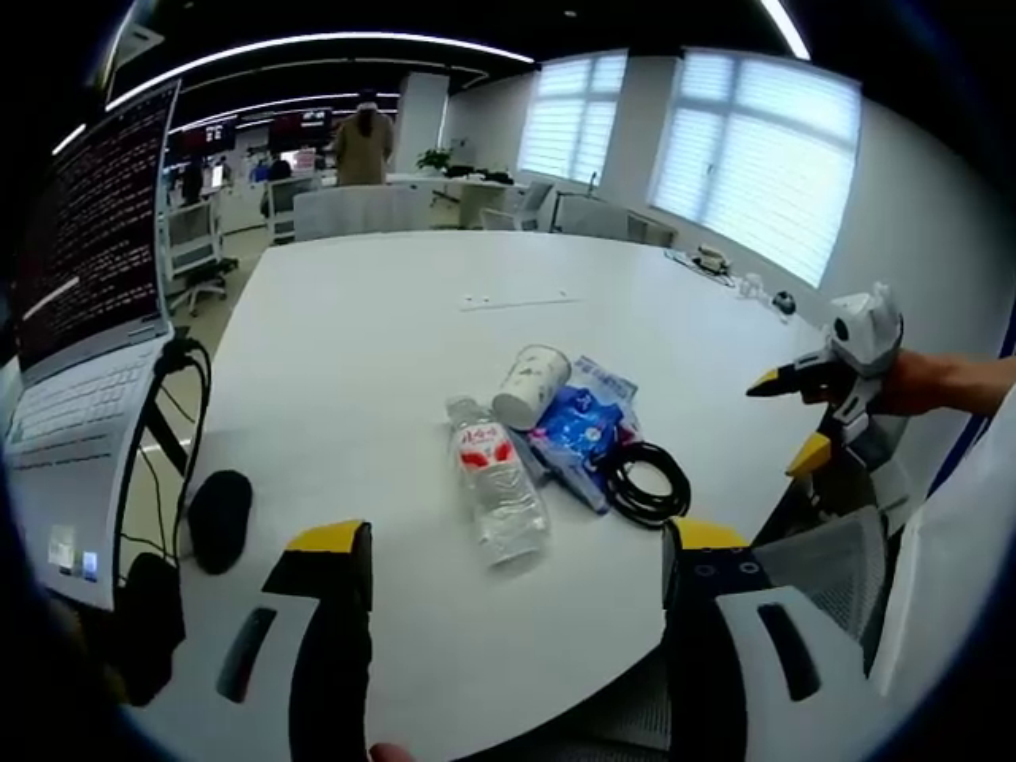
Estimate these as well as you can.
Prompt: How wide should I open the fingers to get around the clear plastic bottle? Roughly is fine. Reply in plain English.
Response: It measures about 51 mm.

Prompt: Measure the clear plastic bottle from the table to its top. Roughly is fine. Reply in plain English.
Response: Its top is 55 mm up.

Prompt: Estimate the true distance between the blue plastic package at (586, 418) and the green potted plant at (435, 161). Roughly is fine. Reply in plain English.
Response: Estimated: 3584 mm.

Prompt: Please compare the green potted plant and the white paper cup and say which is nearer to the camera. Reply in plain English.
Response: The white paper cup is closer.

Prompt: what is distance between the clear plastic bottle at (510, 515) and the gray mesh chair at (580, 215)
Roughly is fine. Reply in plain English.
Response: Somewhere around 1866 mm.

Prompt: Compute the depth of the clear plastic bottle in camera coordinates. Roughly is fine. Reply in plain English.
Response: Maybe 264 mm.

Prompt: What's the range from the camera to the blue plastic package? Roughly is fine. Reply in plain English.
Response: Around 382 mm.

